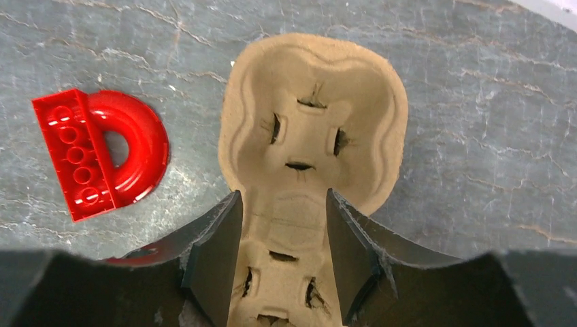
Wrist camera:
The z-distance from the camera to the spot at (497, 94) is 260 mm.
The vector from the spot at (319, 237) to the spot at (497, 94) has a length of 212 mm.
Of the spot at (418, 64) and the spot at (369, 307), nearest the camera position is the spot at (369, 307).
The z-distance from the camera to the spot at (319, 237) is 188 mm.
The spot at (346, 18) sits 253 mm from the camera.
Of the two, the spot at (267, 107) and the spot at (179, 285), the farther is the spot at (267, 107).
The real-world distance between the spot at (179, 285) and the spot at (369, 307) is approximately 44 mm.
